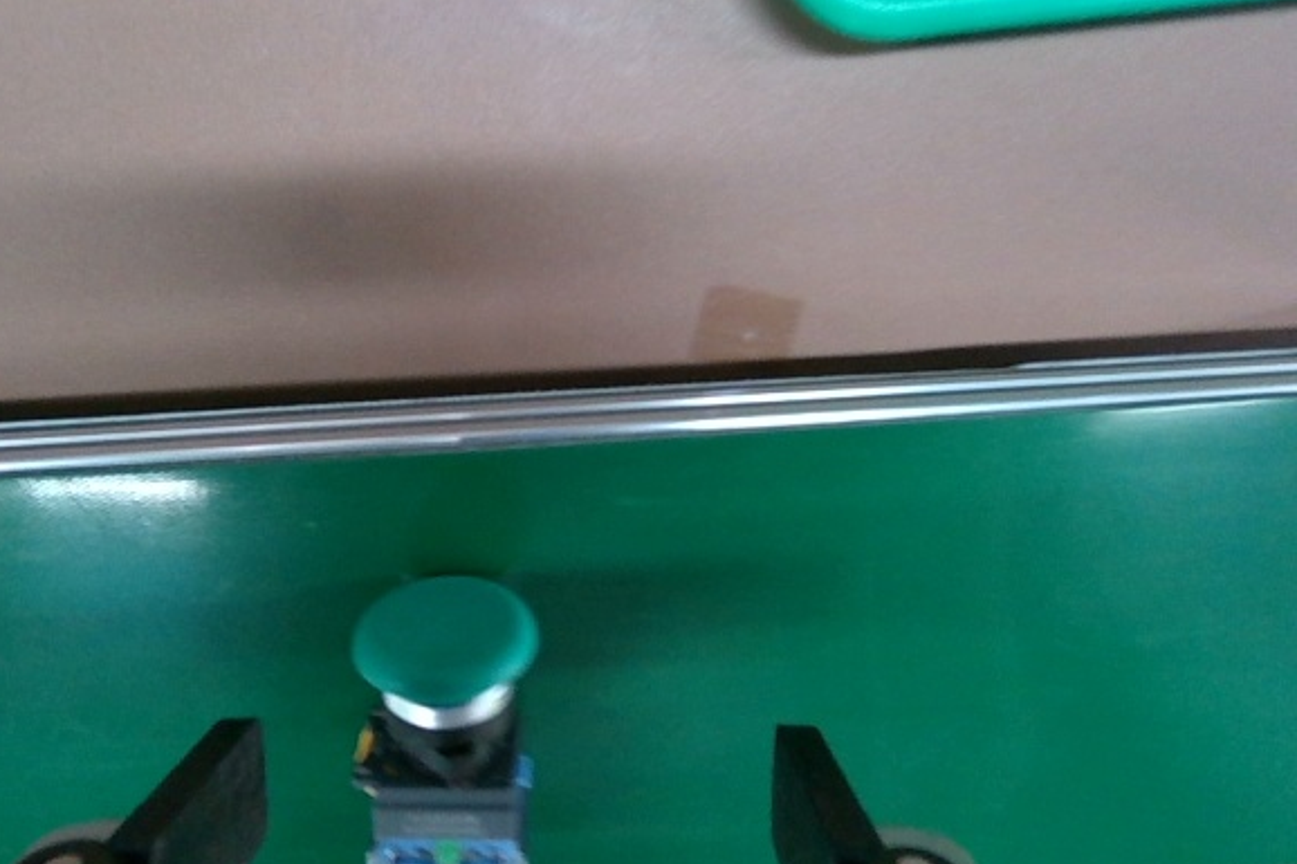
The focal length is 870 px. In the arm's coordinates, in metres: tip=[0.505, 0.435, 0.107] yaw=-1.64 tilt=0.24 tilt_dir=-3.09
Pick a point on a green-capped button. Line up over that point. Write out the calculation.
Green-capped button: pixel (440, 640)
Going straight down, the gripper lands at: (530, 640)
Error right in the picture ≈ -0.021 m
Error up in the picture ≈ 0.001 m
Picture right, in the arm's axes = (cos(yaw), sin(yaw)) = (cos(-1.64), sin(-1.64)) = (-0.069, -0.998)
Picture up, in the arm's axes = (-sin(yaw), cos(yaw)) = (0.998, -0.069)
Move = error right × picture right + error up × picture up = -0.021 × (-0.069, -0.998) + 0.001 × (0.998, -0.069) = (0.002, 0.021) m
New position = tip + move = (0.505, 0.435) + (0.002, 0.021) = (0.507, 0.456) m
Distance to move = √(0.002² + 0.021²) = 0.021 m
Already lined up (within 0.02 m)? 0.021 ≥ 0.02, so no
